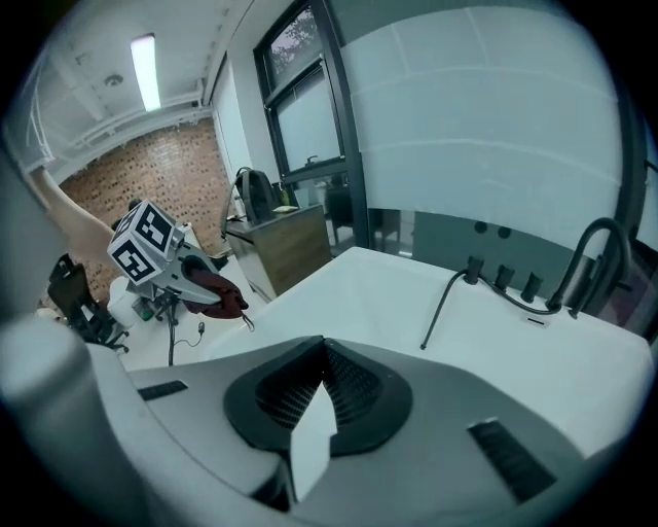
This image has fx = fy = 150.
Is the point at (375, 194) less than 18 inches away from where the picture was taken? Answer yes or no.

No

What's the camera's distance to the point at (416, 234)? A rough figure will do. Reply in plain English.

The camera sees the point at (416, 234) at a depth of 35 inches.

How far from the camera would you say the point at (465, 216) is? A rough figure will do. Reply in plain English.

The point at (465, 216) has a depth from the camera of 24 inches.

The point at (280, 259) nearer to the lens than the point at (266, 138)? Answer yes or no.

Yes

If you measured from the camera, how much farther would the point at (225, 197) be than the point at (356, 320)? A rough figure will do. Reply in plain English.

The difference in camera distance, the point at (225, 197) minus the point at (356, 320), is 68 inches.

